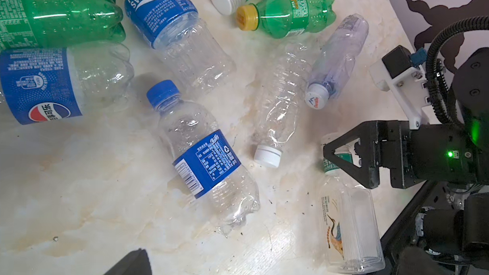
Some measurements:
Prompt: In the picture, is moving to the blue-labelled bottle at (x=160, y=10) from the centre a move towards or away from the left edge?
Response: Towards

Prompt: If something is placed just right of the blue-labelled bottle at (x=160, y=10) in the picture, is it on the side of the blue-labelled bottle at (x=160, y=10) that faces the green Sprite bottle at (x=290, y=12)?
Response: Yes

